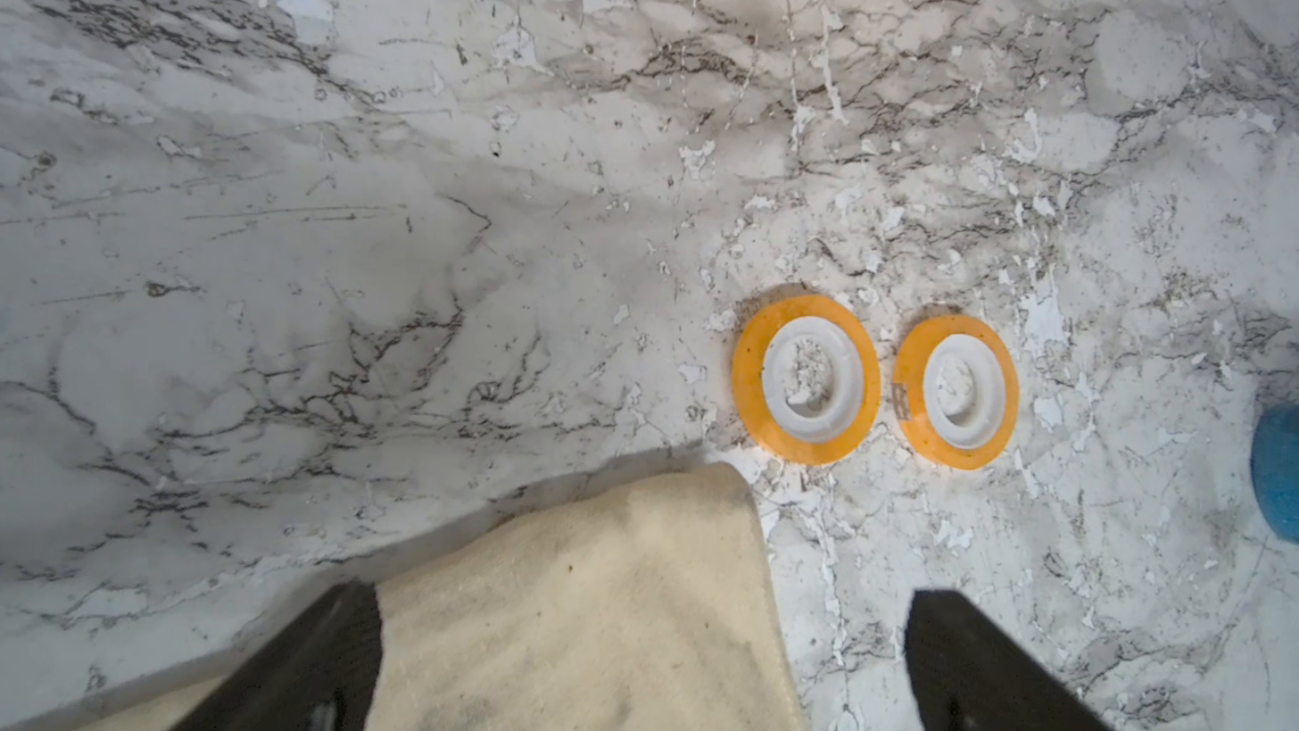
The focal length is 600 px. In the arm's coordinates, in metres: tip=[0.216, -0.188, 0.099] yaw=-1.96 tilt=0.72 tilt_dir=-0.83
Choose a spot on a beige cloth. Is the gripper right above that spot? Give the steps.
Beige cloth: pixel (583, 647)
Going straight down, the gripper lands at: (543, 517)
Gap right in the picture: about 0.013 m
Gap up in the picture: about -0.035 m
Picture right, in the arm's axes = (cos(yaw), sin(yaw)) = (cos(-1.96), sin(-1.96)) = (-0.379, -0.925)
Picture up, in the arm's axes = (-sin(yaw), cos(yaw)) = (0.925, -0.379)
Move = gap right * picture right + gap up * picture up = 0.013 * (-0.379, -0.925) + (-0.035) * (0.925, -0.379) = (-0.037, 0.001) m
Target = tip + move = (0.216, -0.188) + (-0.037, 0.001) = (0.179, -0.187) m
Distance to move = sqrt((-0.037)^2 + 0.001^2) = 0.037 m
Lined up (within 0.02 m)? 0.037 >= 0.02, so no
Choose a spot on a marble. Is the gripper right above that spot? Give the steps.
Marble: pixel (321, 141)
Going straight down, the gripper lands at: (543, 517)
Gap right in the picture: about -0.065 m
Gap up in the picture: about 0.099 m
Picture right, in the arm's axes = (cos(yaw), sin(yaw)) = (cos(-1.96), sin(-1.96)) = (-0.379, -0.925)
Picture up, in the arm's axes = (-sin(yaw), cos(yaw)) = (0.925, -0.379)
Move = gap right * picture right + gap up * picture up = -0.065 * (-0.379, -0.925) + 0.099 * (0.925, -0.379) = (0.116, 0.023) m
Target = tip + move = (0.216, -0.188) + (0.116, 0.023) = (0.332, -0.165) m
Distance to move = sqrt(0.116^2 + 0.023^2) = 0.118 m
Lined up (within 0.02 m)? 0.118 >= 0.02, so no
